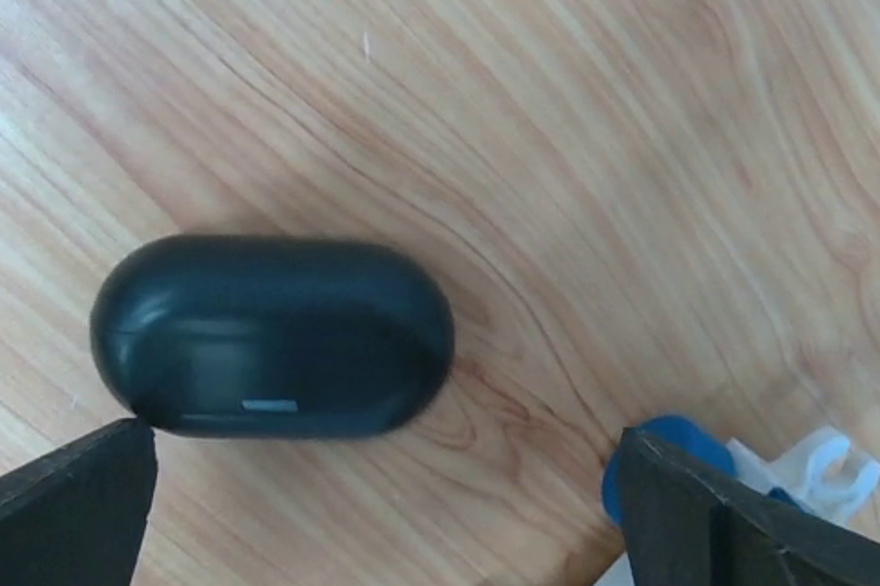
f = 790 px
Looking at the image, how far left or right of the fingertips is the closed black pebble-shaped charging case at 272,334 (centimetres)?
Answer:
1.9 centimetres to the left
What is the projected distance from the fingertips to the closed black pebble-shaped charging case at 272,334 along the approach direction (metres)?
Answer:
0.010 metres
